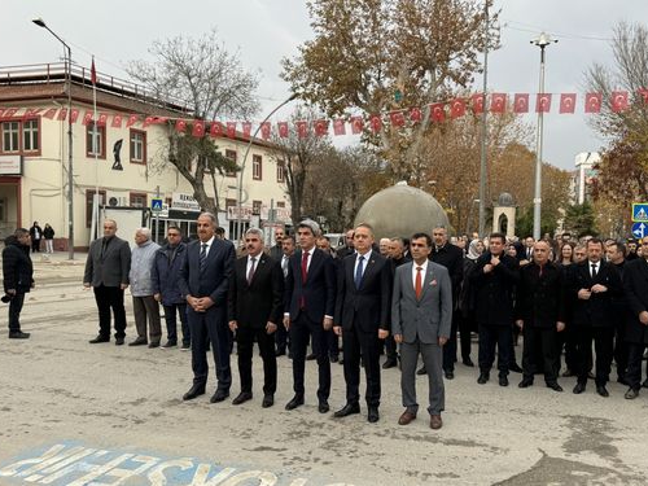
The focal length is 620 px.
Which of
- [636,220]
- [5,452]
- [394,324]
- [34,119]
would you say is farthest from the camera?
[34,119]

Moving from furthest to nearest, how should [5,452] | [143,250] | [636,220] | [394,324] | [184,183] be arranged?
[184,183]
[636,220]
[143,250]
[394,324]
[5,452]

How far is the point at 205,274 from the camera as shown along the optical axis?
698 cm

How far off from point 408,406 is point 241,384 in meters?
1.93

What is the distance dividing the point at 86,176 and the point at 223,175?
33.2ft

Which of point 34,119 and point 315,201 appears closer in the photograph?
point 34,119

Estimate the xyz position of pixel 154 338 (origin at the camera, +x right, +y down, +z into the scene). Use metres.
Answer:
(-2.68, 1.52, 10.01)

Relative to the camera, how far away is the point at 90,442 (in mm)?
5499

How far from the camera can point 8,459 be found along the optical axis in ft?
16.7

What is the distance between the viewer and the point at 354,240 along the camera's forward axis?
629 cm

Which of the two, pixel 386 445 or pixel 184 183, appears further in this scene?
pixel 184 183

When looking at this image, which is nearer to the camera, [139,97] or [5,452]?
[5,452]

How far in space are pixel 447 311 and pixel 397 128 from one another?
72.9 feet

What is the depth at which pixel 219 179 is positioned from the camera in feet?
158

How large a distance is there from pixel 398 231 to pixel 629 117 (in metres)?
15.0

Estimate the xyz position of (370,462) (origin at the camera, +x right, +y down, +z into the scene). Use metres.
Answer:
(0.38, 1.78, 5.05)

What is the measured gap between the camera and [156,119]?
23.8 metres

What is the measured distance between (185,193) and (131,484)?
4010cm

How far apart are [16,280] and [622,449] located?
8.99 metres

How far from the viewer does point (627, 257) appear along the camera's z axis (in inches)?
384

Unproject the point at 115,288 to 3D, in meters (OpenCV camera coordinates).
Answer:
(-3.33, 0.73, 10.15)

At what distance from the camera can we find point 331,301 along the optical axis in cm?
643

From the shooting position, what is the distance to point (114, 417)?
6.23m
